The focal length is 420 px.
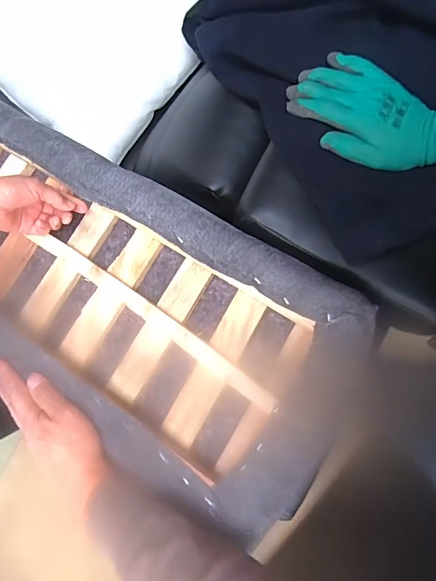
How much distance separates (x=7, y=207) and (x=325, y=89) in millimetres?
417

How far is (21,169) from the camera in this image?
0.61 metres

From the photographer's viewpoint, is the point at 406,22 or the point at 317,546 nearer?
the point at 406,22

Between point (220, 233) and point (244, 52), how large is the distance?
0.30 m

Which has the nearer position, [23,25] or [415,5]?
[415,5]

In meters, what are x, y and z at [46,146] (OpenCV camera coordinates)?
(-0.248, -0.208, 0.557)

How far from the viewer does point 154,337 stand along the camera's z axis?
53.9 cm

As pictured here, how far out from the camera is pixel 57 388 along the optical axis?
0.48 metres

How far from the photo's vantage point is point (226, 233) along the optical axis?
51.5 cm

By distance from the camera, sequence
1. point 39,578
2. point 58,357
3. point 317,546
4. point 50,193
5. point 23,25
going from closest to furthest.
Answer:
1. point 50,193
2. point 58,357
3. point 317,546
4. point 23,25
5. point 39,578

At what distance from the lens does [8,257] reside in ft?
1.96

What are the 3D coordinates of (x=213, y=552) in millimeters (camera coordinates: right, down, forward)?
(-6, 218, 380)

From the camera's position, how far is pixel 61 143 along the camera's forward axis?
55.7 cm

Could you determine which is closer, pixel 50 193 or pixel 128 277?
pixel 50 193

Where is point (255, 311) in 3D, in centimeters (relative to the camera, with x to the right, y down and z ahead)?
(4.4, 2.4, 53.5)

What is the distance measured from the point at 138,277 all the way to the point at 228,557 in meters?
0.32

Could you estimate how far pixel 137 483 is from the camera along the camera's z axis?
1.495ft

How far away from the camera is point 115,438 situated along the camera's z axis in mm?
473

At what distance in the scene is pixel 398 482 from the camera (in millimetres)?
659

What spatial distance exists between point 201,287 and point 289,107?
25.8 cm

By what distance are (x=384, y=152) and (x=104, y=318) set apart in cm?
40.9

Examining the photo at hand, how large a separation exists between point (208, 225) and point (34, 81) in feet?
1.91

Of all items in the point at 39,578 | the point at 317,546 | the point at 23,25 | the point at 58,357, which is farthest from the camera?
the point at 39,578
